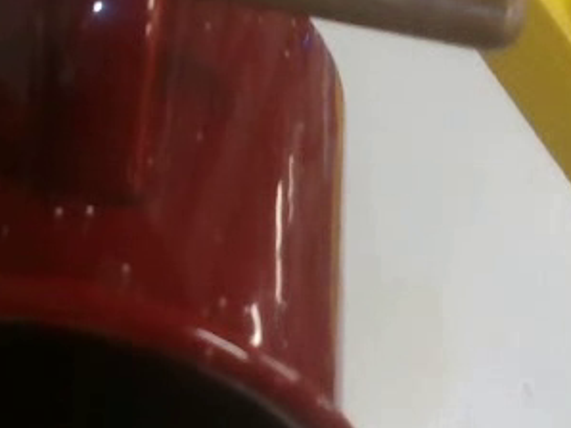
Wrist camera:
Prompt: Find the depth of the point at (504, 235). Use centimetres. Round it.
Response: around 43 cm

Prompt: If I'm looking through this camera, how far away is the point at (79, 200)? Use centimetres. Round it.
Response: around 14 cm

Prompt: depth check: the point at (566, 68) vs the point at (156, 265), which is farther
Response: the point at (566, 68)

